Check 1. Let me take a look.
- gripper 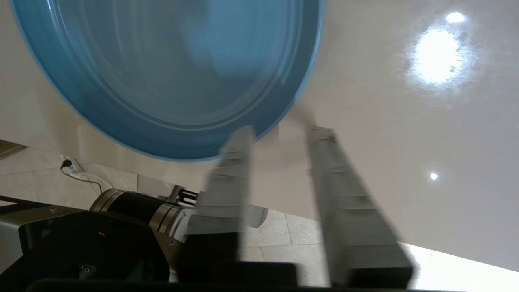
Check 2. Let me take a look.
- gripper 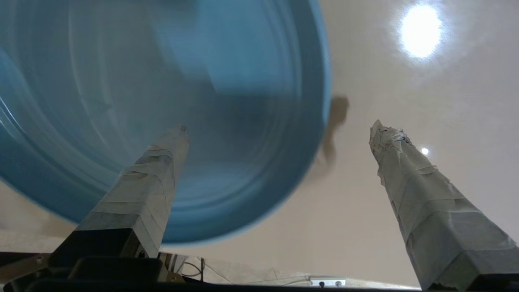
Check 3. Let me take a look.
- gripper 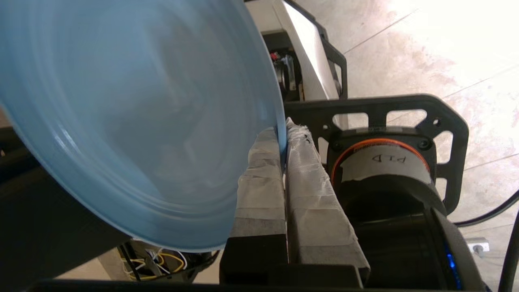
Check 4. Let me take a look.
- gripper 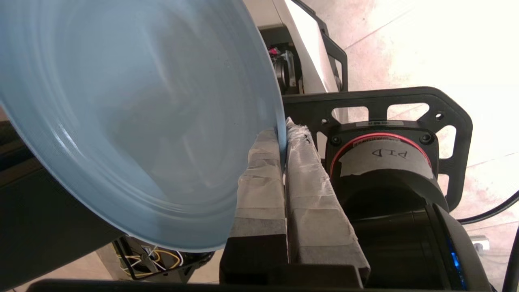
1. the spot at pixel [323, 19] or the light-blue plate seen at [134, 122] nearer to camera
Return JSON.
{"estimate": "light-blue plate seen at [134, 122]"}
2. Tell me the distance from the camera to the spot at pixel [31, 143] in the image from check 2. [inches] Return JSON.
{"estimate_in": 6.7}
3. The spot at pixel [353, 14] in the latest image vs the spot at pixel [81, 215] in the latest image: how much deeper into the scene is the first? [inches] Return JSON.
{"estimate_in": 25.7}
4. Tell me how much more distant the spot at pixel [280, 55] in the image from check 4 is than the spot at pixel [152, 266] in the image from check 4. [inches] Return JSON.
{"estimate_in": 14.4}
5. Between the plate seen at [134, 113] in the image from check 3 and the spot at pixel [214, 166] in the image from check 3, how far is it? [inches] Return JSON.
{"estimate_in": 2.8}
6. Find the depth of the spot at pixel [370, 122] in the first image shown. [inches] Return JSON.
{"estimate_in": 7.0}
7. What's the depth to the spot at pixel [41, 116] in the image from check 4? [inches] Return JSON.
{"estimate_in": 6.9}
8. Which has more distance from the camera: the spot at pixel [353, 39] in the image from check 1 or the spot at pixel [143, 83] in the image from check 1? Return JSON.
{"estimate": "spot at pixel [143, 83] in the image from check 1"}
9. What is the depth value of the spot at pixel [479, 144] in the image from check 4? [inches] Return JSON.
{"estimate_in": 39.9}
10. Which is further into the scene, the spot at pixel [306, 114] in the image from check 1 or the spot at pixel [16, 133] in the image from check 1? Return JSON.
{"estimate": "spot at pixel [16, 133] in the image from check 1"}
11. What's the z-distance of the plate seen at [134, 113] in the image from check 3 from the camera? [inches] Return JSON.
{"estimate_in": 7.5}
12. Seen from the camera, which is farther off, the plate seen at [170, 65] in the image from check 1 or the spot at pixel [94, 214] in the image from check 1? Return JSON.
{"estimate": "spot at pixel [94, 214] in the image from check 1"}
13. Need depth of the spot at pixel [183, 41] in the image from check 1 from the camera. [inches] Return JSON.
{"estimate_in": 7.0}
